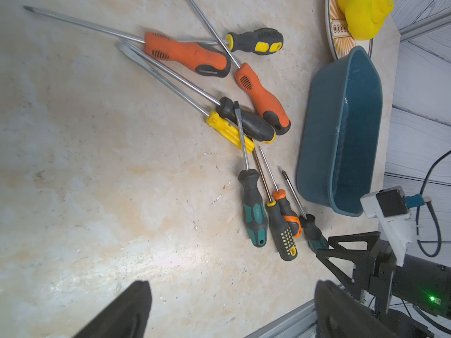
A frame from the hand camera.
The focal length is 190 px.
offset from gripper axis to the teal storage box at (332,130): right by 15.5 cm and up by 1.9 cm
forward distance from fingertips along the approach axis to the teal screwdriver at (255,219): 12.6 cm
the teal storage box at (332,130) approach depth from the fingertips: 21.2 cm
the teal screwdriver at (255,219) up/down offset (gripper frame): down by 6.3 cm
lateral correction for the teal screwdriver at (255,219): right
